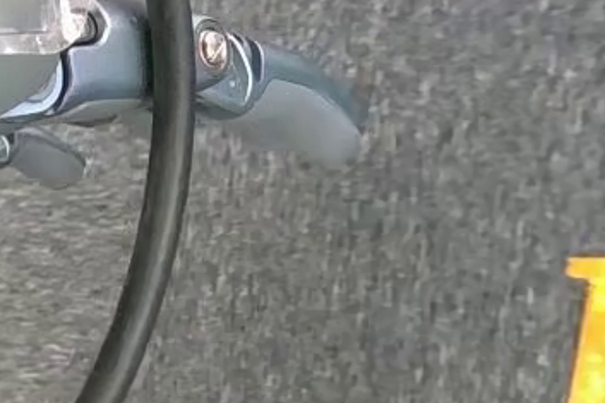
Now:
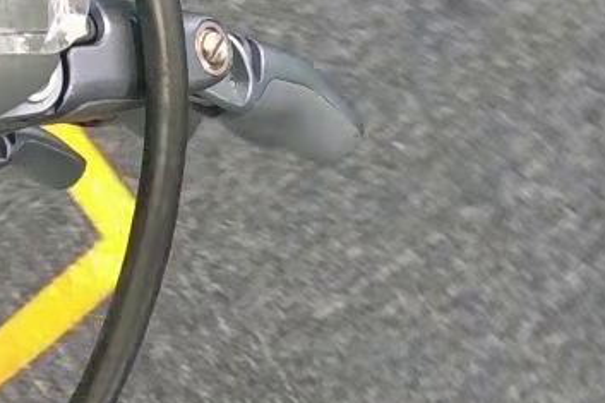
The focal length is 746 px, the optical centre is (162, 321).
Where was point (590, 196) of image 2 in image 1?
out of view
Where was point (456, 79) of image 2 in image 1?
out of view
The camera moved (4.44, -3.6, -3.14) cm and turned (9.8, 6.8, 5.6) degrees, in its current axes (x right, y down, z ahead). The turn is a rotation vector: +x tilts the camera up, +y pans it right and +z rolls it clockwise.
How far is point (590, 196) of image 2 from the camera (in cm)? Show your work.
In image 1: out of view, so can't triangulate
Depth ≈ 43.6 cm
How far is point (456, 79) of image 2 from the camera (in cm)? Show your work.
In image 1: out of view, so can't triangulate
Depth ≈ 45.5 cm
